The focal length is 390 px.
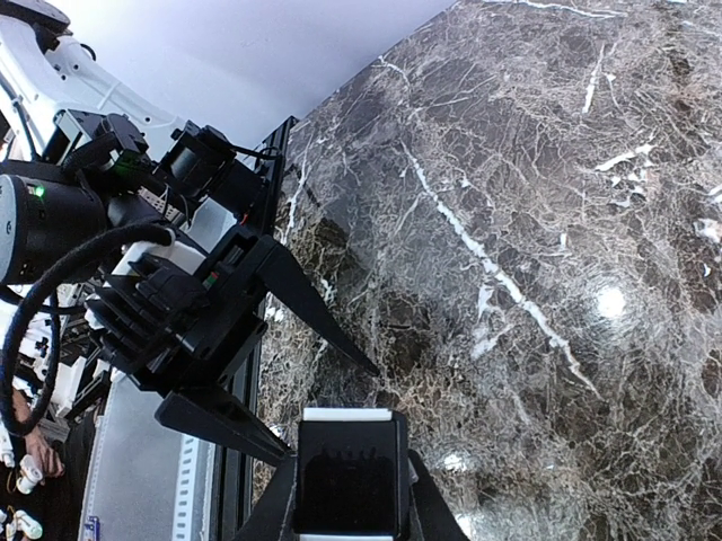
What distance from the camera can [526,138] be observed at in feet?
0.80

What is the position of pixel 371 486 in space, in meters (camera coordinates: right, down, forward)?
(0.004, 0.042, 0.068)

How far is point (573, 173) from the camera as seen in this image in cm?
20.3

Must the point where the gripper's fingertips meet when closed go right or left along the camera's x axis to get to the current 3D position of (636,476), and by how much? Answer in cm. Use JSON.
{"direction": "right", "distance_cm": 11.4}

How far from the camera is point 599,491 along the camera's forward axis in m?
0.12

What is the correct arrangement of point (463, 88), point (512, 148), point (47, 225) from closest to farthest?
point (47, 225) < point (512, 148) < point (463, 88)

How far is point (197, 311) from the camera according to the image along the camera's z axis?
0.574ft

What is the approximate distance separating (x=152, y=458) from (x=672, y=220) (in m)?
0.52

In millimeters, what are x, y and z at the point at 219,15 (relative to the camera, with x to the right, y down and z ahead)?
(-203, -398, 486)

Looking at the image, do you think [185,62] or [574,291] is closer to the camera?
[574,291]

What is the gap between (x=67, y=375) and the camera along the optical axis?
0.80m

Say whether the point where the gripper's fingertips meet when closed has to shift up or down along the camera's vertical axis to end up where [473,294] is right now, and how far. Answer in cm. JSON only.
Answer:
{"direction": "up", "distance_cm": 3.9}

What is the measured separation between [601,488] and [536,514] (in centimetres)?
3.1

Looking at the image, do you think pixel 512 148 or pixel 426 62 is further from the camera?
pixel 426 62

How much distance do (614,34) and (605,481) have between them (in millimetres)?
317

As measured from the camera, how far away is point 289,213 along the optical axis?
1.435 ft

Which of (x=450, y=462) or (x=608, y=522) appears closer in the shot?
(x=608, y=522)

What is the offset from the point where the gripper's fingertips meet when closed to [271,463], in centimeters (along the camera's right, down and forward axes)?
(-4.0, 4.4, 8.1)

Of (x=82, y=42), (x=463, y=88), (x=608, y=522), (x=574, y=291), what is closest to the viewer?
(x=608, y=522)

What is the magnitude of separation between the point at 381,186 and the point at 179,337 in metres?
0.22

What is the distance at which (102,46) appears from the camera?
0.50 metres

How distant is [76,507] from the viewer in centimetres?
51.8

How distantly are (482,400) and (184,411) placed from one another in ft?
0.48

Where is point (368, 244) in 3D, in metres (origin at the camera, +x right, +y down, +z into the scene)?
(0.014, -0.022, 0.308)

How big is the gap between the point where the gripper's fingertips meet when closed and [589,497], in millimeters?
110

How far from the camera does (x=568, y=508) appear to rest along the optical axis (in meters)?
0.12

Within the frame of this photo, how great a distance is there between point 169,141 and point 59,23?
0.20m
